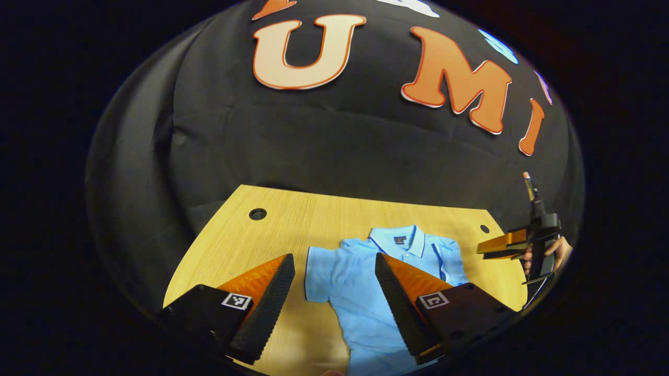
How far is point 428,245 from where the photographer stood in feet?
1.275

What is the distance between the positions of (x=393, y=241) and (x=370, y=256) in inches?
3.29

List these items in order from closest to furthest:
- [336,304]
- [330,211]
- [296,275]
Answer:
1. [336,304]
2. [296,275]
3. [330,211]

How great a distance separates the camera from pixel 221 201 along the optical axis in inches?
21.17

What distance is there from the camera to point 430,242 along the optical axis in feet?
1.297

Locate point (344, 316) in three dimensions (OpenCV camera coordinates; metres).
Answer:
(0.019, 0.257, 0.224)

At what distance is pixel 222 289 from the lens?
0.244 feet

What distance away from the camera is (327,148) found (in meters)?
0.436

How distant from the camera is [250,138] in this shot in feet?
1.349

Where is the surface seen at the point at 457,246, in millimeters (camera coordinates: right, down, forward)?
(361, 181, 368)

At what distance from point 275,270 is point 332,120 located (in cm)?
38.2

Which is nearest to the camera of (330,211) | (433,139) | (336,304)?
(336,304)

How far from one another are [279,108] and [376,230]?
44.2cm

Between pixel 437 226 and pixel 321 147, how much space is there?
455mm

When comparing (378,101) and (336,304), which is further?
(378,101)

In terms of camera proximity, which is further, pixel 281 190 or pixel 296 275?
pixel 281 190

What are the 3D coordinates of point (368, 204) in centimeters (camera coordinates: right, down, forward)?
(11.2, 4.6, 53.3)

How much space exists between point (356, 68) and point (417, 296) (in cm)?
44.7

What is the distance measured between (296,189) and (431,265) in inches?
18.84

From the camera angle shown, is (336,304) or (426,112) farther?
(426,112)

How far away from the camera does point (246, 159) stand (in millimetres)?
453

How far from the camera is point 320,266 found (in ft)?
1.086

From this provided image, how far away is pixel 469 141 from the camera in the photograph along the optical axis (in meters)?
0.352
